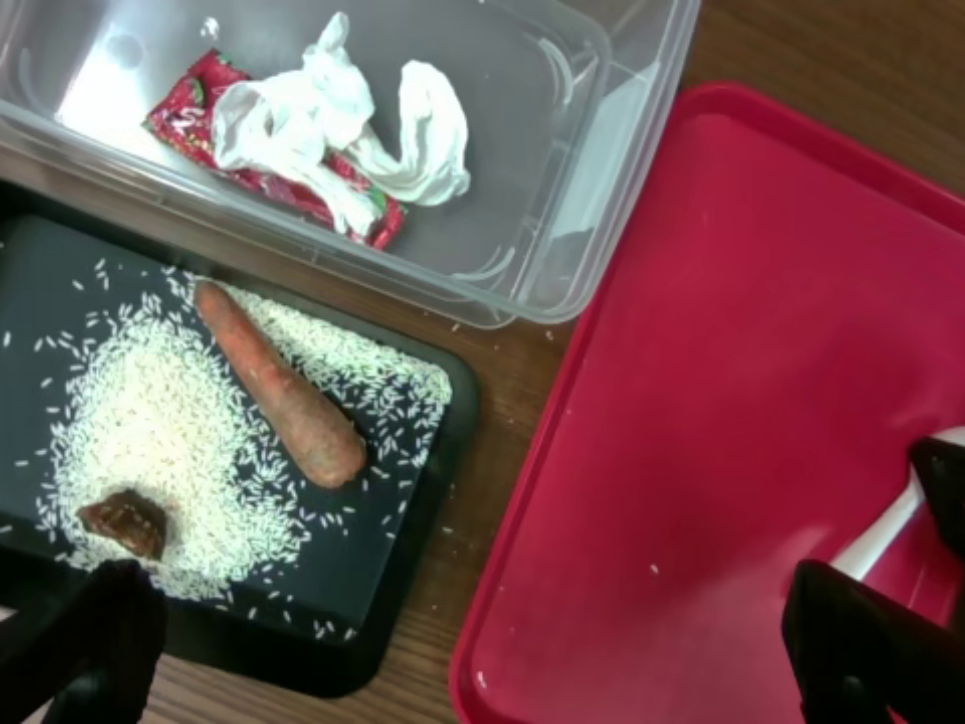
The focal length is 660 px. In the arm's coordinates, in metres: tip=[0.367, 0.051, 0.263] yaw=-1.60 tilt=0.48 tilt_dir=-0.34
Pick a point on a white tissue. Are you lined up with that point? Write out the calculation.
White tissue: pixel (292, 117)
Spot straight below the gripper: (394, 424)
Offset right in the image ≈ -0.054 m
Offset up in the image ≈ 0.154 m
Image right, in the arm's axes = (cos(yaw), sin(yaw)) = (cos(-1.60), sin(-1.60)) = (-0.029, -1.000)
Image up, in the arm's axes = (-sin(yaw), cos(yaw)) = (1.000, -0.029)
Move = offset right * image right + offset up * image up = -0.054 * (-0.029, -1.000) + 0.154 * (1.000, -0.029) = (0.156, 0.050) m
Goal = tip + move = (0.367, 0.051) + (0.156, 0.050) = (0.523, 0.101) m
Length of the move = sqrt(0.156^2 + 0.050^2) = 0.164 m
Lined up (within 0.02 m)? 0.164 >= 0.02, so no
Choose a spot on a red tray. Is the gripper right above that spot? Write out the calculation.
Red tray: pixel (819, 320)
Spot straight below the gripper: (394, 424)
Offset right in the image ≈ 0.262 m
Offset up in the image ≈ 0.064 m
Image right, in the arm's axes = (cos(yaw), sin(yaw)) = (cos(-1.60), sin(-1.60)) = (-0.029, -1.000)
Image up, in the arm's axes = (-sin(yaw), cos(yaw)) = (1.000, -0.029)
Move = offset right * image right + offset up * image up = 0.262 * (-0.029, -1.000) + 0.064 * (1.000, -0.029) = (0.056, -0.264) m
Goal = tip + move = (0.367, 0.051) + (0.056, -0.264) = (0.423, -0.213) m
Length of the move = sqrt(0.056^2 + (-0.264)^2) = 0.270 m
Lined up (within 0.02 m)? 0.270 >= 0.02, so no
